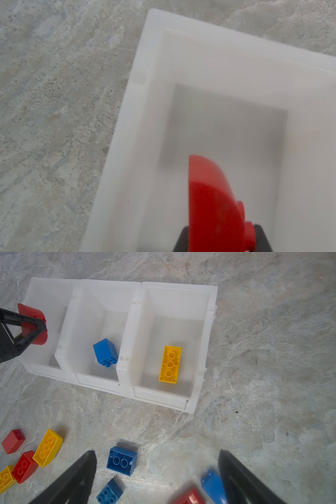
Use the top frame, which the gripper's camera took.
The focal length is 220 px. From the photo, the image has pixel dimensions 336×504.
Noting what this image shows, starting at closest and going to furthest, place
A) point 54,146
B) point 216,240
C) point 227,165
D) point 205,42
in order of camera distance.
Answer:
1. point 216,240
2. point 205,42
3. point 227,165
4. point 54,146

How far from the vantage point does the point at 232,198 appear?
0.079 m

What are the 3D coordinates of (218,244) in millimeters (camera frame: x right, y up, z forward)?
(17, -36, 73)

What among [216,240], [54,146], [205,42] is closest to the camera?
[216,240]

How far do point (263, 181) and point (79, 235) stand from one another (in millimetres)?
141

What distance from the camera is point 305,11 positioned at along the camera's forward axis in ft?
0.608

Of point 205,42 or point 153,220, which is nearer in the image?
point 205,42

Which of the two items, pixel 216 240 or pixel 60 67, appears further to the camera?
pixel 60 67

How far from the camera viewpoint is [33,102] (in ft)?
0.663

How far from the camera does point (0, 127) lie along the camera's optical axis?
202 mm

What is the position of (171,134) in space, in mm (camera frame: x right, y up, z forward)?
(5, -6, 182)

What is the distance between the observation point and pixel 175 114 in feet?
0.600

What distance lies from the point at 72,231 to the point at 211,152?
0.113m

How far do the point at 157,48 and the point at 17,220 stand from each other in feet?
0.519

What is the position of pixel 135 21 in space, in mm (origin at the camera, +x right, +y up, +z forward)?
(-26, 86, 203)

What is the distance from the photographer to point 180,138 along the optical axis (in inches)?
7.11

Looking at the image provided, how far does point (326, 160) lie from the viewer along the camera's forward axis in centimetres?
10.7

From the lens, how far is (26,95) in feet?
0.667

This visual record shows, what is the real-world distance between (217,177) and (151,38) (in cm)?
7.1

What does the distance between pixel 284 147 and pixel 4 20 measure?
0.251 metres

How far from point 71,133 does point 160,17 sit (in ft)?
0.393

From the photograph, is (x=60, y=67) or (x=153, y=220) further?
(x=60, y=67)

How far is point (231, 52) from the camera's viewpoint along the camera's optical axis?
0.359ft
